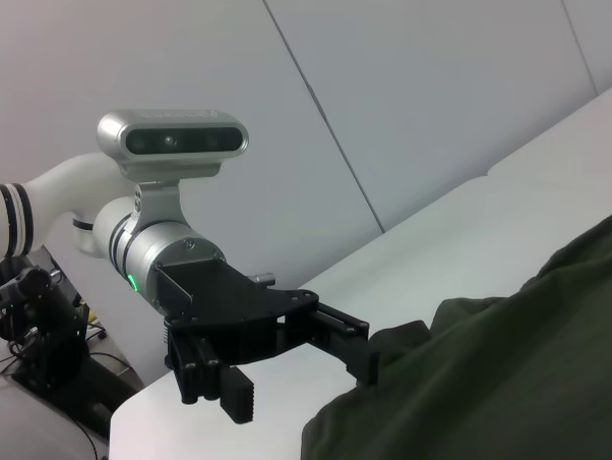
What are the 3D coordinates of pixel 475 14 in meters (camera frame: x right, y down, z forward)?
(0.230, -0.292, 0.843)

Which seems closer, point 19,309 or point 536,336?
point 536,336

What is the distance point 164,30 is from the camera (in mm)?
743

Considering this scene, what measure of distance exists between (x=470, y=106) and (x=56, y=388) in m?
1.48

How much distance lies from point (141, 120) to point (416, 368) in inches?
11.84

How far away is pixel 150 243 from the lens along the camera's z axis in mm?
371

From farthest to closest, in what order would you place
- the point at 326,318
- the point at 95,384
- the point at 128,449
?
the point at 95,384 → the point at 128,449 → the point at 326,318

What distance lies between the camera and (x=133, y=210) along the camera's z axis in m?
0.41

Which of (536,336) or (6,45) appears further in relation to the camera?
(6,45)

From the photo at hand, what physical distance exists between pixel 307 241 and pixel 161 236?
483 millimetres

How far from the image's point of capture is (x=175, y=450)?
2.040 feet

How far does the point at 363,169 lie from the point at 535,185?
22.5 centimetres

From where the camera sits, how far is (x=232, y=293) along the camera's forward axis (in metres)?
0.34

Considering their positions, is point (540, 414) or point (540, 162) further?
point (540, 162)

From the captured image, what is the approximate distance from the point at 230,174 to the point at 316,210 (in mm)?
129

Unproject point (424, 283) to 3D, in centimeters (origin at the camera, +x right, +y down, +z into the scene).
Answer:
(12.7, 5.7, 66.1)

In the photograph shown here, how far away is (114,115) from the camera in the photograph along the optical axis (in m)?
0.36

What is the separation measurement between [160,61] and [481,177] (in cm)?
44.9

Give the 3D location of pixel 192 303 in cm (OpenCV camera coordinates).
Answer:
(-5.8, 3.8, 31.8)

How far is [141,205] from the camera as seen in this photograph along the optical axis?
0.39 meters

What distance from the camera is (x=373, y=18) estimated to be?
808 mm

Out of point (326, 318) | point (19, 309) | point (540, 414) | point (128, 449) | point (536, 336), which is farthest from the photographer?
point (19, 309)

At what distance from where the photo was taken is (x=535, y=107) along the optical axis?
0.90 metres
